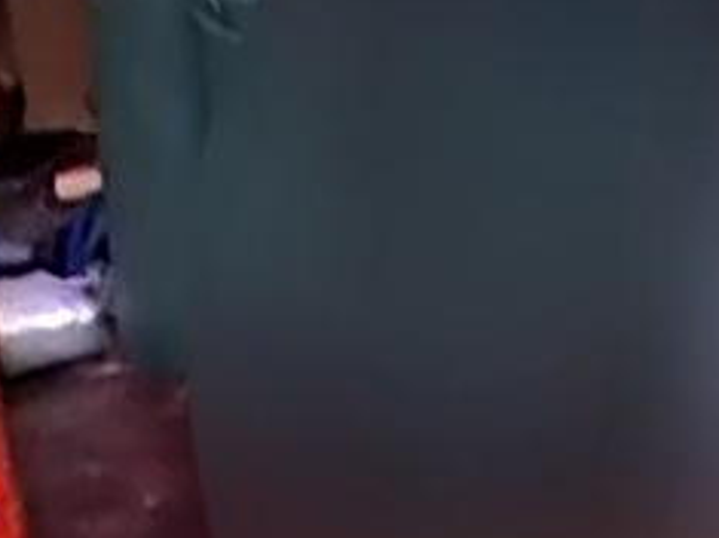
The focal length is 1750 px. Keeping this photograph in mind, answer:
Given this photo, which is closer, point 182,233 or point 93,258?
point 182,233

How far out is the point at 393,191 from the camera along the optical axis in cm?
92.9

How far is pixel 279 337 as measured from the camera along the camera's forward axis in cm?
109.4

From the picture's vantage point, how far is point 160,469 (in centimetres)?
101.7

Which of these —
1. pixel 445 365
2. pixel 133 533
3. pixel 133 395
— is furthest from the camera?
pixel 133 395

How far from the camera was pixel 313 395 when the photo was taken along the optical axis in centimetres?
110.2

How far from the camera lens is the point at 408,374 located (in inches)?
41.30

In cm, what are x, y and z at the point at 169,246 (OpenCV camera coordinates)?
(-11.7, -1.4, 110.9)

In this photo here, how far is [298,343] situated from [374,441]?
3.17 inches

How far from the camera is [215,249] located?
1082 millimetres

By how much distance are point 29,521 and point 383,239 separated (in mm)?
239

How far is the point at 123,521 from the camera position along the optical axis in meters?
0.94

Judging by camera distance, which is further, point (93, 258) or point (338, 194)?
point (93, 258)

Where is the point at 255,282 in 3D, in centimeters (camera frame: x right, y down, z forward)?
(-6.3, 0.9, 107.9)

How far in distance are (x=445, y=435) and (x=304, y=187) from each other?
18.3 cm

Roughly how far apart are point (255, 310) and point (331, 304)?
0.215ft

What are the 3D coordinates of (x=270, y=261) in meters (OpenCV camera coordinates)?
(-0.053, -0.004, 1.054)

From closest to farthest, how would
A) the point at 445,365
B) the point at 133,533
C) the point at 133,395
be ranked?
the point at 133,533, the point at 445,365, the point at 133,395

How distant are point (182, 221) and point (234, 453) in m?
0.21

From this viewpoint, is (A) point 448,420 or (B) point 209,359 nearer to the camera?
(A) point 448,420

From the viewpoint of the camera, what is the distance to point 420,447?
1085 millimetres

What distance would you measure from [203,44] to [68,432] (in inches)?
10.17

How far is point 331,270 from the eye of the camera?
101.4 centimetres
